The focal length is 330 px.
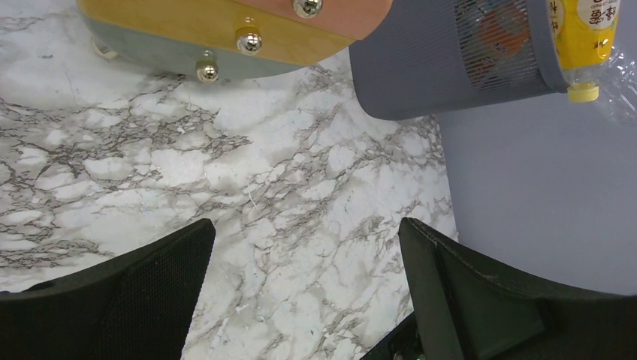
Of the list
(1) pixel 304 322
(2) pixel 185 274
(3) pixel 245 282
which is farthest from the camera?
(1) pixel 304 322

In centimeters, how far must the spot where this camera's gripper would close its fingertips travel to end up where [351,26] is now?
21.8

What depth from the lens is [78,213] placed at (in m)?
0.294

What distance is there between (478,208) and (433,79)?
0.473m

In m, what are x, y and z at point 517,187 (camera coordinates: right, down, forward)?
(0.459, 0.007, 0.760)

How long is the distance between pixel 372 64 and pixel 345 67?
0.053m

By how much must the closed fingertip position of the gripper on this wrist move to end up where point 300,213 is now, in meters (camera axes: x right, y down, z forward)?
(-0.024, 0.024, 0.327)

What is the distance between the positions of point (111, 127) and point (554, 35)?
0.502 m

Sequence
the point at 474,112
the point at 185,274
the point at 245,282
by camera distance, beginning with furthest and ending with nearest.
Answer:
the point at 474,112 > the point at 245,282 > the point at 185,274

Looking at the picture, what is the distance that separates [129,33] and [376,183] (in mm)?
455

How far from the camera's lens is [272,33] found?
28.3 cm

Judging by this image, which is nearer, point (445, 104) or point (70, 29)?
point (70, 29)

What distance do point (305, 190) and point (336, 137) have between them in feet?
0.377

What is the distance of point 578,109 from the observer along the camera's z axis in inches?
25.87

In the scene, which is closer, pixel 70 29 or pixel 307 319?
pixel 70 29

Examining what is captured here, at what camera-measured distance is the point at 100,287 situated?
73mm

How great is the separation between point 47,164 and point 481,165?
32.31 inches

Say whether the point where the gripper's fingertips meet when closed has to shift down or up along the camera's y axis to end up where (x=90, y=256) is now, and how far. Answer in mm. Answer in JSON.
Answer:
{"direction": "down", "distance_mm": 48}

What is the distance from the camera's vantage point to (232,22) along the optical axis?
0.257 meters

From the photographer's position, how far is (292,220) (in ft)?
1.530

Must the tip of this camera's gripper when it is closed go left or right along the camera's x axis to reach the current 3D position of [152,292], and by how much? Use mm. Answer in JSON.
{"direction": "left", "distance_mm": 42}

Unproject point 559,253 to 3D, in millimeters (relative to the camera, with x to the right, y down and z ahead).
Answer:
(537, 158, 729)

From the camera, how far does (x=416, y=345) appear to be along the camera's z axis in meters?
0.630

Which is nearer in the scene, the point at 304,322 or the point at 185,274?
the point at 185,274

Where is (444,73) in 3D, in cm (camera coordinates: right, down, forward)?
(17.6, -16.0, 46.6)

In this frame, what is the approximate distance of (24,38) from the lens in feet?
0.915

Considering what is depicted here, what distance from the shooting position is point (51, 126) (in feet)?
0.937
